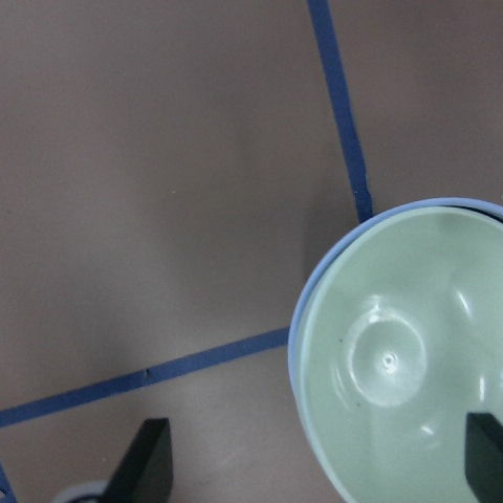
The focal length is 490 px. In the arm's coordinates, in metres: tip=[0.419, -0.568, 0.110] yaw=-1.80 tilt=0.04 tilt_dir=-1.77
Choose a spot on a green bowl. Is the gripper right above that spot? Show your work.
Green bowl: at (438, 320)
Spot straight below the gripper: (291, 330)
Offset right in the image: about 0.079 m
Offset up in the image: about 0.008 m
Image right, in the arm's axes = (cos(yaw), sin(yaw)) = (cos(-1.80), sin(-1.80)) = (-0.227, -0.974)
Image up, in the arm's axes = (-sin(yaw), cos(yaw)) = (0.974, -0.227)
Move = offset right * image right + offset up * image up = 0.079 * (-0.227, -0.974) + 0.008 * (0.974, -0.227) = (-0.010, -0.079) m
New position = tip + move = (0.419, -0.568) + (-0.010, -0.079) = (0.409, -0.647) m
Distance to move = sqrt((-0.010)^2 + (-0.079)^2) = 0.080 m
Lined up (within 0.02 m)? 0.080 >= 0.02, so no
